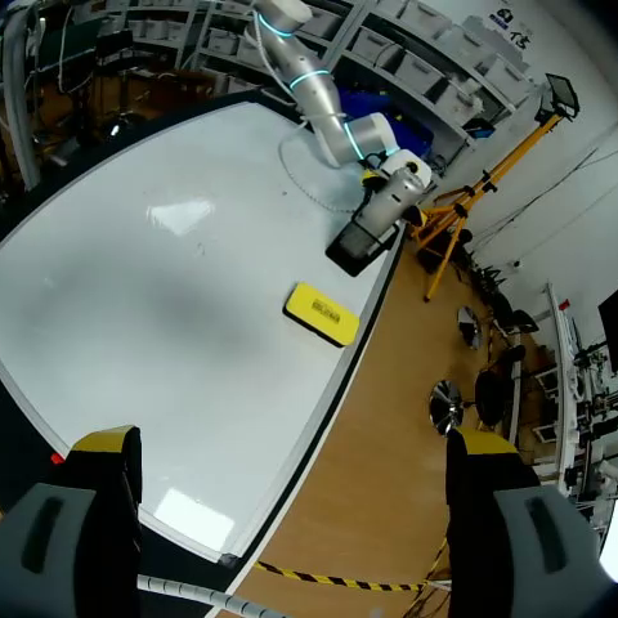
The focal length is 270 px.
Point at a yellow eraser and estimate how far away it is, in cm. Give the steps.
Location: (322, 316)
Edge pixels: (288, 294), (355, 335)
Span in pixels = sqrt((355 - 288)^2 + (335 - 294)^2) = 79 px
Physical span: about 11.5 cm
Depth = focal length * physical span / span in pixels = 270 * 11.5 / 79 = 39.3 cm
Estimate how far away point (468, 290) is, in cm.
210.7
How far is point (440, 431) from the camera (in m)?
1.382
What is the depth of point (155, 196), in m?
0.387
